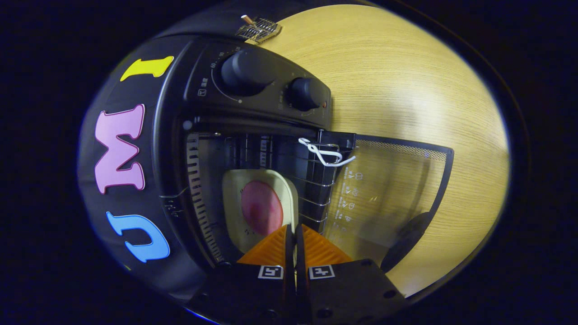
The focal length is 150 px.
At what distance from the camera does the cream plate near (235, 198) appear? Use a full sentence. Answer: The z-distance from the camera to the cream plate near (235, 198) is 20.8 centimetres.
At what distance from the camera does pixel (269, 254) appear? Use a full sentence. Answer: The z-distance from the camera to pixel (269, 254) is 8.9 centimetres.
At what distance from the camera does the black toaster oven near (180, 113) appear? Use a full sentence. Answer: The z-distance from the camera to the black toaster oven near (180, 113) is 5.6 centimetres.
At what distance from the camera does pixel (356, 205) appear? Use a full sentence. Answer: The z-distance from the camera to pixel (356, 205) is 19.7 centimetres.
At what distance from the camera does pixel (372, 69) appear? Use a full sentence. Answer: The z-distance from the camera to pixel (372, 69) is 14.1 centimetres.
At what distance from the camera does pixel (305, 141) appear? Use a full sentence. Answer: The z-distance from the camera to pixel (305, 141) is 14.6 centimetres.
